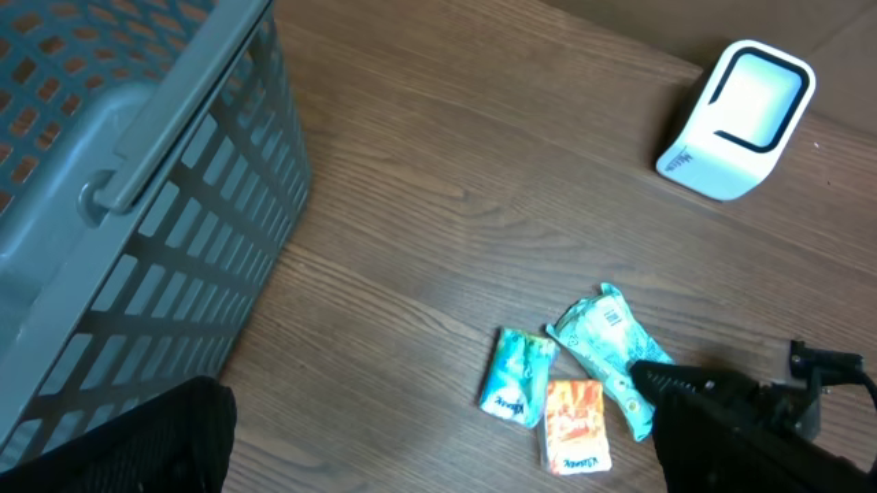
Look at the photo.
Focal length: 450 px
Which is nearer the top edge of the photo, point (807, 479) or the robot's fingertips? the robot's fingertips
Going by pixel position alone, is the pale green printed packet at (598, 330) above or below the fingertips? above
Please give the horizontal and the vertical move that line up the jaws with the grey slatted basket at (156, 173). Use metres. 0.103 m to the left, 0.026 m up
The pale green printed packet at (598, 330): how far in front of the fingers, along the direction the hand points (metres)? 0.259 m
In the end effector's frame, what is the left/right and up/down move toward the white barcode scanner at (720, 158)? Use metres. 0.260 m to the right, 0.033 m down
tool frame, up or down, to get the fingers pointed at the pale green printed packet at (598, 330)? down
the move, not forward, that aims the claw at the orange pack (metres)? 0.114 m to the right, 0.231 m down
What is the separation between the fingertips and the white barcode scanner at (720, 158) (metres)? 0.427 m
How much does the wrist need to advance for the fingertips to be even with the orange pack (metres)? 0.203 m
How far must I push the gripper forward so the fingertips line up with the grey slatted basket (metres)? 0.087 m
